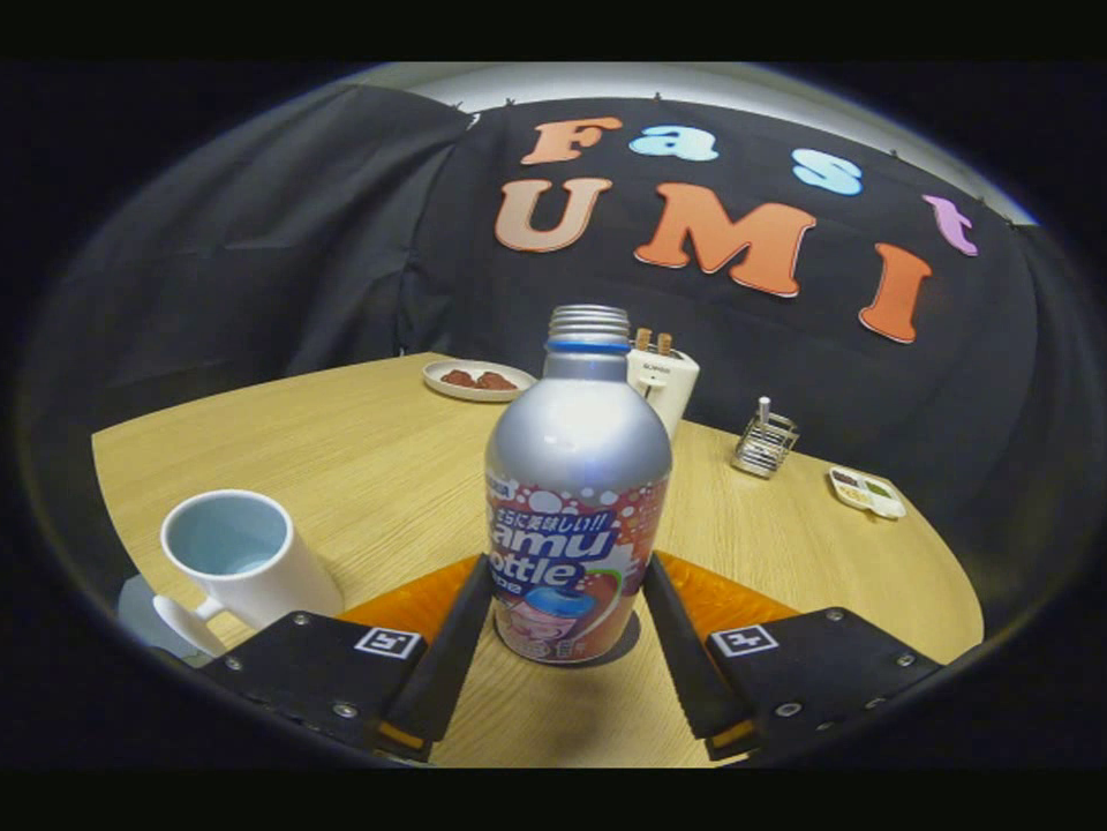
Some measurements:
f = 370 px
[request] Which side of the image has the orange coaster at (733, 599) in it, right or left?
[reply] Right
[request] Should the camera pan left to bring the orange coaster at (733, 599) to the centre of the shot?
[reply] No
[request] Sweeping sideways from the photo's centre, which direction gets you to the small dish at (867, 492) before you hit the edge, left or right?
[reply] Right
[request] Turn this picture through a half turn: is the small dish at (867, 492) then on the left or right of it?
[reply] Left
